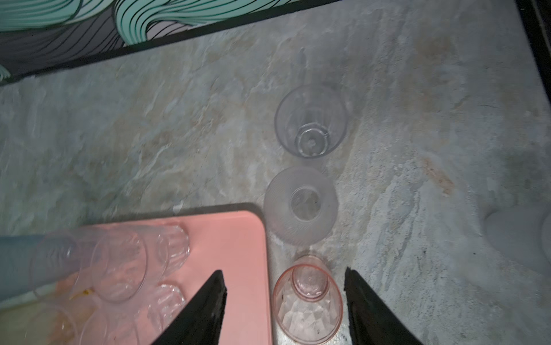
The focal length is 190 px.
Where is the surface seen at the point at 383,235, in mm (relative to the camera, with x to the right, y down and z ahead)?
(147, 86, 277)

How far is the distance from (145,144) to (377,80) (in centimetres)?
42.7

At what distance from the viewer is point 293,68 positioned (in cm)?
34.3

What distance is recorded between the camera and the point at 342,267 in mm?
278

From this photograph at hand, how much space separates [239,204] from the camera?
0.318m

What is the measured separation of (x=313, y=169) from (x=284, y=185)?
0.053 m

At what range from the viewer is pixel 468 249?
0.258m

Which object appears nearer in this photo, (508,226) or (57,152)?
(508,226)

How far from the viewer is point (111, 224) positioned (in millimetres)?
333

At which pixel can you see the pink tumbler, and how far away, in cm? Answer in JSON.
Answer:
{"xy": [307, 301], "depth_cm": 21.6}

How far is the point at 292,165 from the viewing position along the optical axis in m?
0.315

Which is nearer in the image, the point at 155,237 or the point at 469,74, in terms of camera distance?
the point at 155,237

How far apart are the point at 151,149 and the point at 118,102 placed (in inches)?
5.14

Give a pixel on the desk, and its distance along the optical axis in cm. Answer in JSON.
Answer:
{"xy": [417, 179], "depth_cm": 28.2}

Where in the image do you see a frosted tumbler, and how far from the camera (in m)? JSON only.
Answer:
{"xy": [299, 205], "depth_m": 0.302}

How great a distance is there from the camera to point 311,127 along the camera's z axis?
32.0 cm

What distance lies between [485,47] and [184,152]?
51.4 cm

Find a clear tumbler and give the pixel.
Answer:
[310,119]

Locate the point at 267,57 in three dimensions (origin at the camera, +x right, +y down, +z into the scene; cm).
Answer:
(-2.3, -19.4, 35.5)

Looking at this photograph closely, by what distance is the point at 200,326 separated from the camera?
7.0cm

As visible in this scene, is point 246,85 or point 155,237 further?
point 246,85
